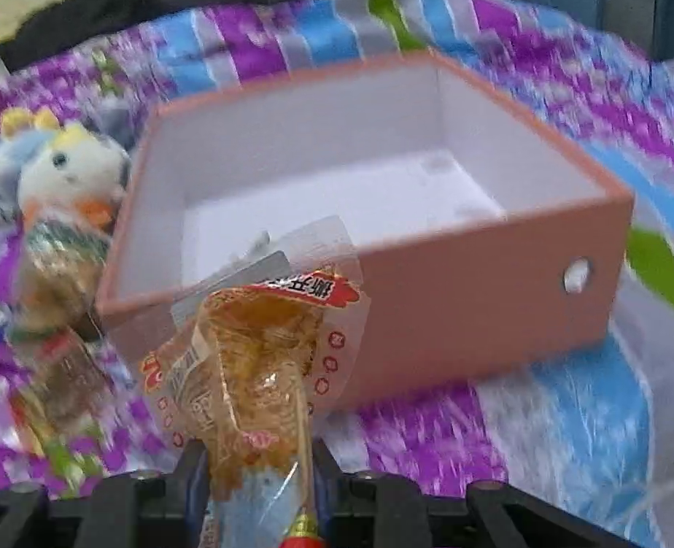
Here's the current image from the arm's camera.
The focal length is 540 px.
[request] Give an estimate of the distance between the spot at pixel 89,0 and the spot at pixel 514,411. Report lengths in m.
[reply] 1.169
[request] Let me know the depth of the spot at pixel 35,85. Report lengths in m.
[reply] 0.742
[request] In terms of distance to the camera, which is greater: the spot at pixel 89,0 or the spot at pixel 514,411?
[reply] spot at pixel 89,0
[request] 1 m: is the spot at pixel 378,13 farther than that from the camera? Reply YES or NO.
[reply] NO
